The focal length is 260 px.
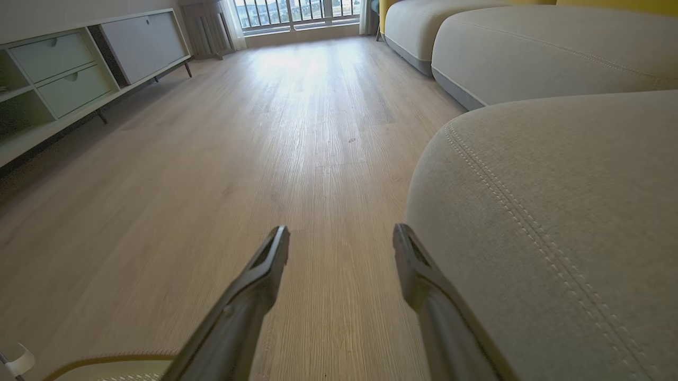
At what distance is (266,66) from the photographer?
7.136ft

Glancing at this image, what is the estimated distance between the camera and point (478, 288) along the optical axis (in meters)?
0.225

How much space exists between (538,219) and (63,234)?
44.87 inches

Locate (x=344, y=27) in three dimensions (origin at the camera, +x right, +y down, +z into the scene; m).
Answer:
(0.070, -1.839, 2.956)

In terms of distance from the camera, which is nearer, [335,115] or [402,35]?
[335,115]

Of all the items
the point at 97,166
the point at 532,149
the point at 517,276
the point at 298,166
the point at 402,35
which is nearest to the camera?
the point at 517,276

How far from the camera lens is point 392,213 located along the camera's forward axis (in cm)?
68.7

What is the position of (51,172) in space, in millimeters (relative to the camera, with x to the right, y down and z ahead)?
(-1252, -72, 1090)

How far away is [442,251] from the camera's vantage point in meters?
0.290

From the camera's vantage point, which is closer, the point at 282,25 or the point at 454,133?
the point at 454,133

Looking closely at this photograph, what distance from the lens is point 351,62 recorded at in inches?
78.87

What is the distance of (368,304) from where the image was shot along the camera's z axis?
500 millimetres

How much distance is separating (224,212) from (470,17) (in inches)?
47.38

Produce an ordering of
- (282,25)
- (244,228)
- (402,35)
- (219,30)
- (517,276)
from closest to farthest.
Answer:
(517,276) → (244,228) → (402,35) → (219,30) → (282,25)

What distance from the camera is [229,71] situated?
2.171 meters

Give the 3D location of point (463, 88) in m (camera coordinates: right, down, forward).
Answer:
(0.498, -0.402, 1.038)

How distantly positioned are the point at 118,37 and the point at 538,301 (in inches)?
79.31

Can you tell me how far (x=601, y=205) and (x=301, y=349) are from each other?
0.453m

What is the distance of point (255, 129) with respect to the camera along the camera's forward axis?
1.196m

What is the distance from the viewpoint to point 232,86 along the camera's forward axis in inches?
70.77

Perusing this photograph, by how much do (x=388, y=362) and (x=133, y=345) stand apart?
0.472 m

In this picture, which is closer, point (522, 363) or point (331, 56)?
point (522, 363)

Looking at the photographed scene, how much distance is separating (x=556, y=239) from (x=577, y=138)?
11.6 centimetres
